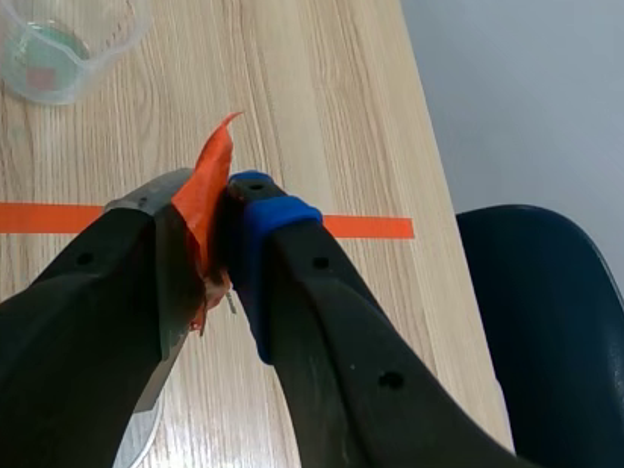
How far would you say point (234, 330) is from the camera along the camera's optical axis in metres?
0.435

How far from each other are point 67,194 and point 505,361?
1.461ft

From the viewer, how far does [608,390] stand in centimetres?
57.4

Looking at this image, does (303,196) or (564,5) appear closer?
(303,196)

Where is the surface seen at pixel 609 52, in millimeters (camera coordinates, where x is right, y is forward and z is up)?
(476, 948, 291)

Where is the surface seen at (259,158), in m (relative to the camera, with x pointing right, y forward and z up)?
(-0.044, 0.491, 0.064)

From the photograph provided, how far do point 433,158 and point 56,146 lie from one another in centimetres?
37.9

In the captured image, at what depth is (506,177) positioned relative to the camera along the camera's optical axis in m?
1.250

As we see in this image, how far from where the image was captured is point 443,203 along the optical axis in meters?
0.610

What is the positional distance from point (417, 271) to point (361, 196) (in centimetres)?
8.8

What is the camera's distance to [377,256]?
21.11 inches

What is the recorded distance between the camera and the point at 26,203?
373mm

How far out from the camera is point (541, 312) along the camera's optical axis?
1.955ft

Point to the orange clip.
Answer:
(215, 167)

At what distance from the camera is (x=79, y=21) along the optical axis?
0.422 metres

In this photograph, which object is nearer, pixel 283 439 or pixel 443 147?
pixel 283 439

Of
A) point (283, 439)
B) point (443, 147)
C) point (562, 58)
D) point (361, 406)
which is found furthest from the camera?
point (443, 147)

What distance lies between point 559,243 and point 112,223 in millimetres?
565
